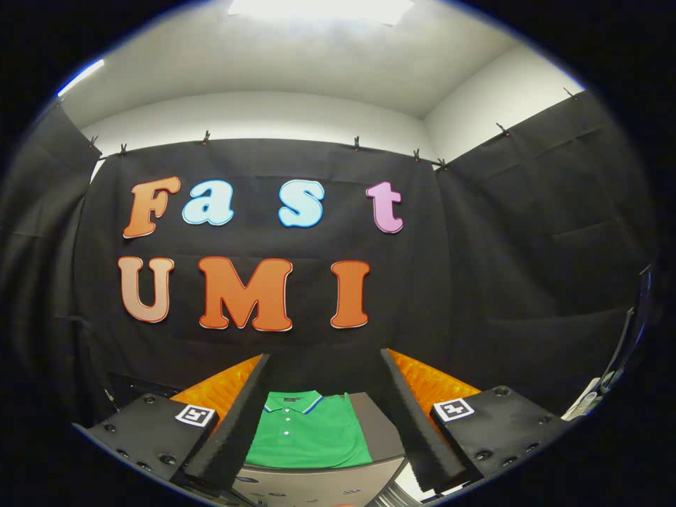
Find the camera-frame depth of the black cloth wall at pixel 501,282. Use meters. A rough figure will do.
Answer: 0.91 meters
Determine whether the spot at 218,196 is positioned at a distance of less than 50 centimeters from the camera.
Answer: No
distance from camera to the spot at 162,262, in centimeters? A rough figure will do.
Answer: 87 centimeters
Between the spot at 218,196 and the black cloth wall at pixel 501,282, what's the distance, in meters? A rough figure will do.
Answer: 1.49 meters
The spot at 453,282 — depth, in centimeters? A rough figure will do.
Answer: 116 centimeters
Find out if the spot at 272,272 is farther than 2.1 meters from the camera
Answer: No
